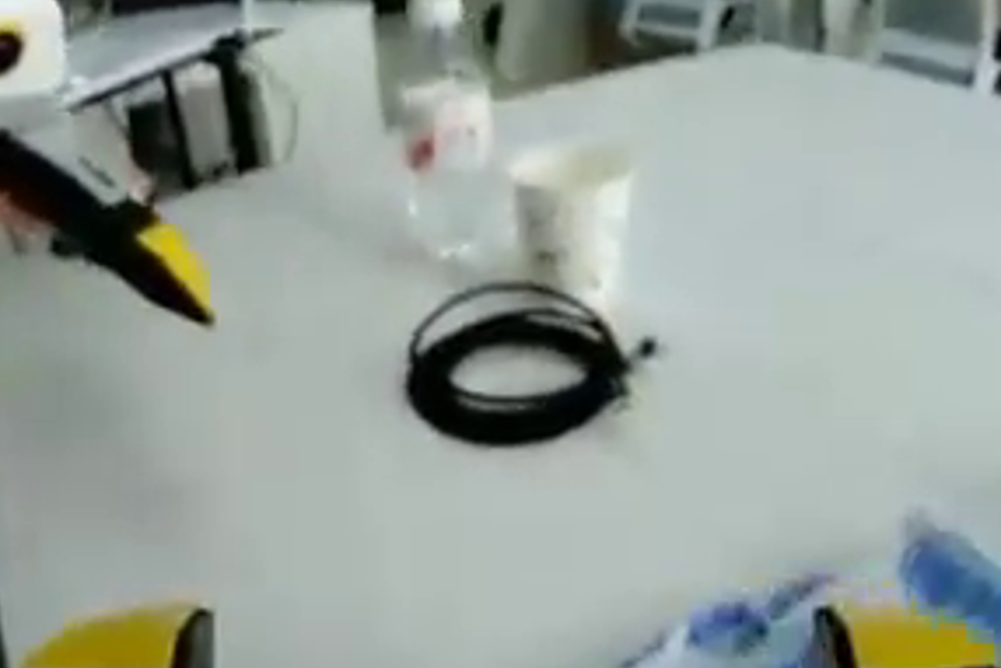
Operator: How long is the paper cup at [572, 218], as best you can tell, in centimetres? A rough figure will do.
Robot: It's 9 centimetres long.
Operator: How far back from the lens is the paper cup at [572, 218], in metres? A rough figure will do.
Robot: It's 0.40 metres away.
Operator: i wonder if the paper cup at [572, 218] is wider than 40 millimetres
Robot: yes
